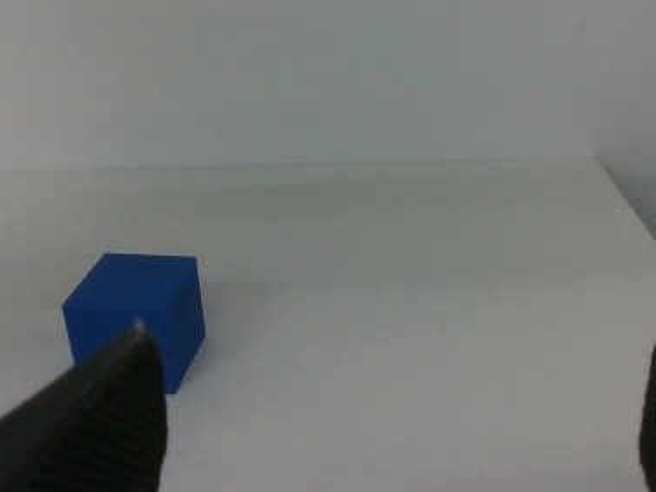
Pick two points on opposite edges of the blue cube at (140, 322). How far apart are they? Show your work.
True span ≈ 7.1 cm
Edges: (64, 320), (202, 325)
Apparent span = √((202 - 64)² + (325 - 320)²) = 138 px
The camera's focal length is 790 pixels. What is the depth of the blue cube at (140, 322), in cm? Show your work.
Depth = focal length · true span / apparent span = 790 · 7.1 / 138 = 40.6 cm
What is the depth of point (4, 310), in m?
0.46
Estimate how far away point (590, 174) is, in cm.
64.3
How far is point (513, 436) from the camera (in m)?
0.38
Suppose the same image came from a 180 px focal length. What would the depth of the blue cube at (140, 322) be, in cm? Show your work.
Depth = focal length · true span / apparent span = 180 · 7.1 / 138 = 9.3 cm
